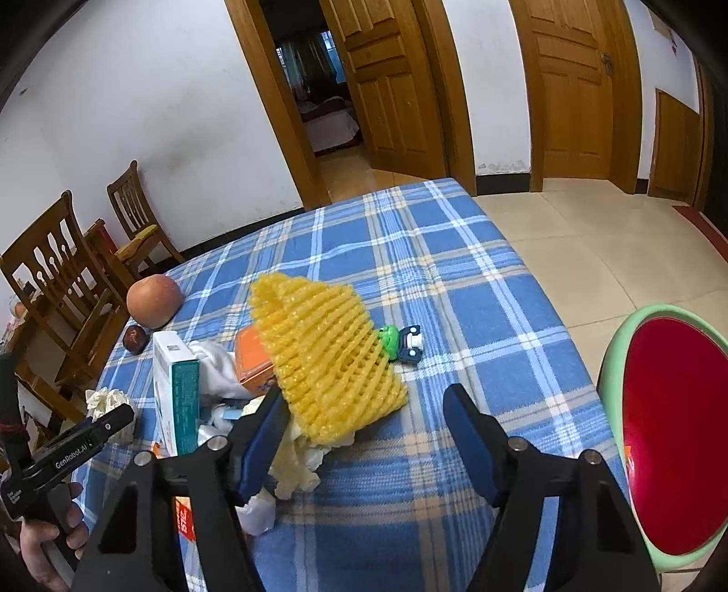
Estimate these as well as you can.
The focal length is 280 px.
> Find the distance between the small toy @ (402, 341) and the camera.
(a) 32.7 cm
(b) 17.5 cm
b
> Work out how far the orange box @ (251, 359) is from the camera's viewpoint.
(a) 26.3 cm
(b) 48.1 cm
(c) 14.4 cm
c
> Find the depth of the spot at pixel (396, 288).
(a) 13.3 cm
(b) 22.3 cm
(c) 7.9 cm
b
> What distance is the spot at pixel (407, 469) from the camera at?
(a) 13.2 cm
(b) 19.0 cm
a
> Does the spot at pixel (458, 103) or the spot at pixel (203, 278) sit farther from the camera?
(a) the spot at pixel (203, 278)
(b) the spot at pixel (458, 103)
b
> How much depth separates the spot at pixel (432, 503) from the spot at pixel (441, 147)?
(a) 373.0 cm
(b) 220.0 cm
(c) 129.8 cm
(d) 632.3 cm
c
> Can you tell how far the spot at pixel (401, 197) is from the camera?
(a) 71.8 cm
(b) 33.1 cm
b
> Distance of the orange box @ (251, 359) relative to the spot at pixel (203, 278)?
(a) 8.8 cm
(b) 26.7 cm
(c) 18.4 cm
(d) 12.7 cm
b
